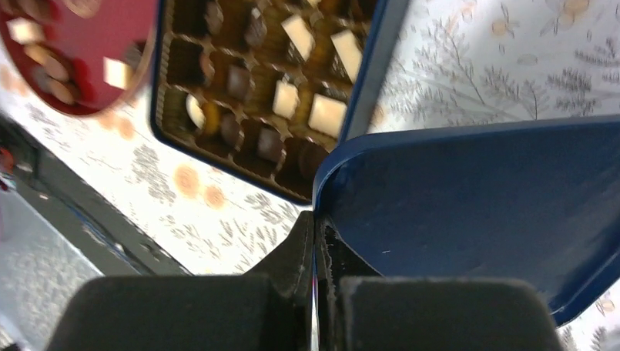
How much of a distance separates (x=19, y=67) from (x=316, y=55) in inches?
16.32

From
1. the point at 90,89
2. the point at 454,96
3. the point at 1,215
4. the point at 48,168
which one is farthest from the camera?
the point at 1,215

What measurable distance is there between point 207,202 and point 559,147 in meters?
0.326

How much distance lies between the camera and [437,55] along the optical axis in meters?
0.241

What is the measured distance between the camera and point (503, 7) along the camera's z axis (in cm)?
21.7

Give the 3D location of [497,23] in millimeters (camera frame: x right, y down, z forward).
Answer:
(127, -103, 221)

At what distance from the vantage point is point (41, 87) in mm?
425

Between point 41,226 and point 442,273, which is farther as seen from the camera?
point 41,226

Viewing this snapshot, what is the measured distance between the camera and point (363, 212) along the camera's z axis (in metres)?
0.145

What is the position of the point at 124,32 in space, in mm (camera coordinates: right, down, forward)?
(-201, -155, 364)

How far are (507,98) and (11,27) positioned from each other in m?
0.565

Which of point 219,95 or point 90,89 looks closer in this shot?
point 219,95

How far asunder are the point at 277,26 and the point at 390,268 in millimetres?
198

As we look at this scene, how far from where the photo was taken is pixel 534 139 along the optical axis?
13.8cm

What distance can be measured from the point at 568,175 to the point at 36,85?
0.554 m

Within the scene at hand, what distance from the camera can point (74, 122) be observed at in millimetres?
448

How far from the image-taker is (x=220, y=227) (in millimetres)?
375

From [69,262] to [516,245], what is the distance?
2.022ft

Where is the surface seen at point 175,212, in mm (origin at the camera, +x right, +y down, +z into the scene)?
(-161, 44, 401)

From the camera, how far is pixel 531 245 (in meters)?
0.175

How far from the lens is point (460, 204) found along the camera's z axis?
151mm

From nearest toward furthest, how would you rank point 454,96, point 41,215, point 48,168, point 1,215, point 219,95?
point 454,96 → point 219,95 → point 48,168 → point 41,215 → point 1,215

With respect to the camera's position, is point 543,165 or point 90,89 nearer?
point 543,165
